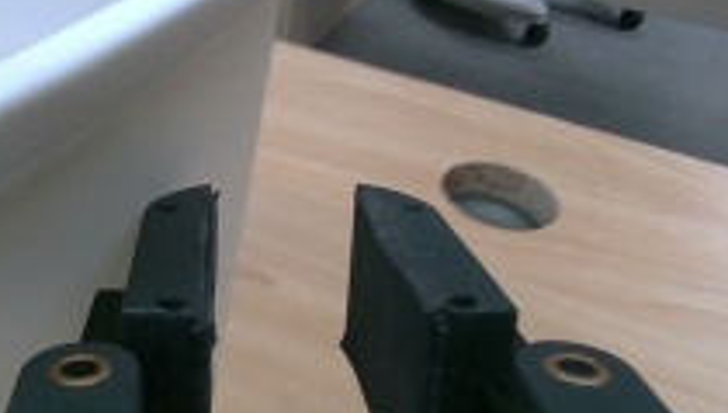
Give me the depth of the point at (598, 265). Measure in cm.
31cm.
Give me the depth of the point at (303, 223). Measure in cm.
30cm.
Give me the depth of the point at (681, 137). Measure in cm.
160cm.
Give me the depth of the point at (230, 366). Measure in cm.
24cm.
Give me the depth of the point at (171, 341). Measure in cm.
7cm.
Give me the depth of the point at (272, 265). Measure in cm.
28cm.
